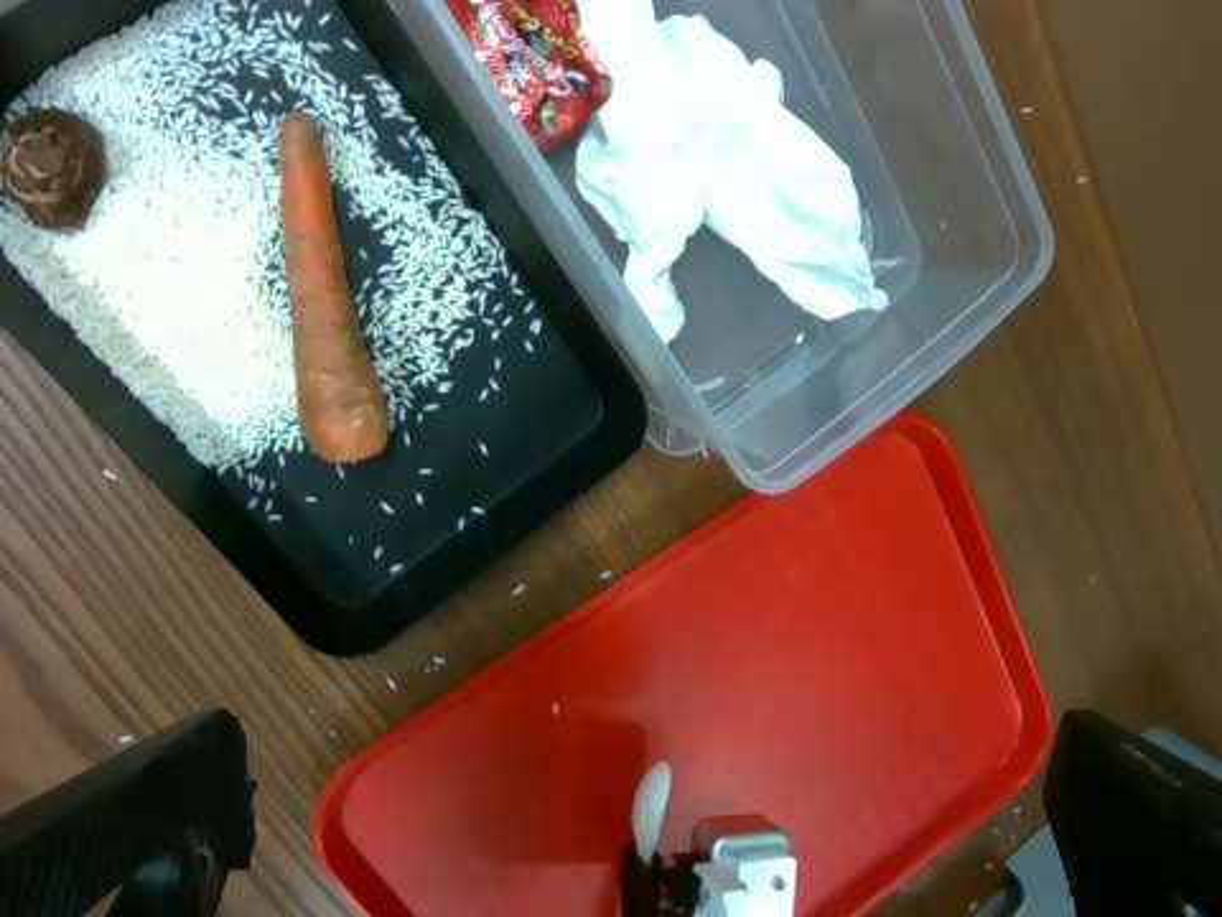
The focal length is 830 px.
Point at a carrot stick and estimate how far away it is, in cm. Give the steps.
Pixel: (342, 416)
Edges: (280, 153), (355, 460)
Apparent span = sqrt((355 - 280)**2 + (460 - 153)**2) = 316 px
Real span ~ 13.0 cm
Depth = focal length * real span / apparent span = 830 * 13.0 / 316 = 34.1 cm
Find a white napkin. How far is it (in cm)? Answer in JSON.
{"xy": [698, 154], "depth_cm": 37.4}
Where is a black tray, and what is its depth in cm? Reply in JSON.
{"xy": [350, 610], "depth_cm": 39.6}
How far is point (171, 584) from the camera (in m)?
0.369
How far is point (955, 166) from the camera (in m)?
0.381
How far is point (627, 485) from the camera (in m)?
0.435
